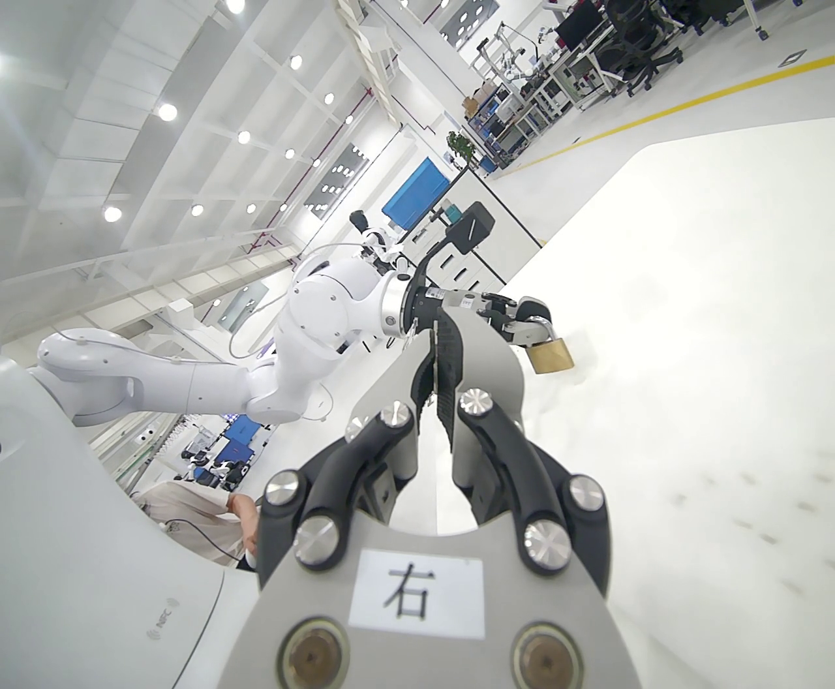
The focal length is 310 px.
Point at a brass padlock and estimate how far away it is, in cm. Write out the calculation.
Location: (550, 357)
Opposite edges: (527, 352), (561, 338)
Span in the image = √((561 − 527)² + (352 − 338)²) = 37 px
Real span ≈ 3.7 cm
Distance = focal length × real span ÷ span in the image = 310 × 3.7 ÷ 37 = 31.0 cm
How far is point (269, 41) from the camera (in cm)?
318.9
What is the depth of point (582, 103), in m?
4.231
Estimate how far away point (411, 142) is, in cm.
543.7
